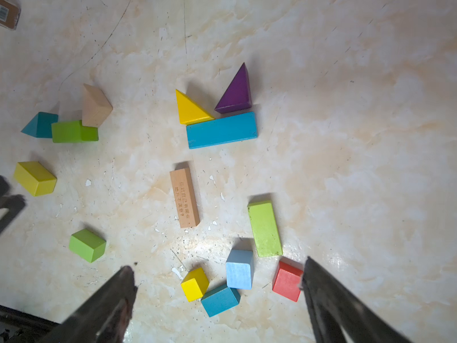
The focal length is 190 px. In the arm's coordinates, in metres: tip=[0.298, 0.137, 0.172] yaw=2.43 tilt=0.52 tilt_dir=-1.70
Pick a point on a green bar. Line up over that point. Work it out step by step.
Green bar: pixel (261, 210)
Spot straight below the gripper: (257, 207)
Error right in the picture ≈ 0.005 m
Error up in the picture ≈ -0.004 m
Picture right, in the arm's axes = (cos(yaw), sin(yaw)) = (cos(2.43), sin(2.43)) = (-0.757, 0.653)
Picture up, in the arm's axes = (-sin(yaw), cos(yaw)) = (-0.653, -0.757)
Move = error right × picture right + error up × picture up = 0.005 × (-0.757, 0.653) + (-0.004) × (-0.653, -0.757) = (-0.001, 0.006) m
Target = tip + move = (0.298, 0.137) + (-0.001, 0.006) = (0.297, 0.143) m
Distance to move = √((-0.001)² + 0.006²) = 0.006 m
Lined up to begin with (within 0.02 m)? 0.006 < 0.02, so yes
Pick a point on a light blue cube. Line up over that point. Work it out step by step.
Light blue cube: pixel (240, 262)
Spot straight below the gripper: (257, 207)
Error right in the picture ≈ -0.018 m
Error up in the picture ≈ -0.062 m
Picture right, in the arm's axes = (cos(yaw), sin(yaw)) = (cos(2.43), sin(2.43)) = (-0.757, 0.653)
Picture up, in the arm's axes = (-sin(yaw), cos(yaw)) = (-0.653, -0.757)
Move = error right × picture right + error up × picture up = -0.018 × (-0.757, 0.653) + (-0.062) × (-0.653, -0.757) = (0.054, 0.035) m
Target = tip + move = (0.298, 0.137) + (0.054, 0.035) = (0.352, 0.172) m
Distance to move = √(0.054² + 0.035²) = 0.064 m
Lined up to begin with (within 0.02 m)? 0.064 ≥ 0.02, so no
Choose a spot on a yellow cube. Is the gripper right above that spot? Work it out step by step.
Yellow cube: pixel (32, 175)
Spot straight below the gripper: (257, 207)
Error right in the picture ≈ -0.375 m
Error up in the picture ≈ 0.024 m
Picture right, in the arm's axes = (cos(yaw), sin(yaw)) = (cos(2.43), sin(2.43)) = (-0.757, 0.653)
Picture up, in the arm's axes = (-sin(yaw), cos(yaw)) = (-0.653, -0.757)
Move = error right × picture right + error up × picture up = -0.375 × (-0.757, 0.653) + 0.024 × (-0.653, -0.757) = (0.268, -0.263) m
Target = tip + move = (0.298, 0.137) + (0.268, -0.263) = (0.566, -0.126) m
Distance to move = √(0.268² + (-0.263)²) = 0.375 m
Lined up (within 0.02 m)? 0.375 ≥ 0.02, so no
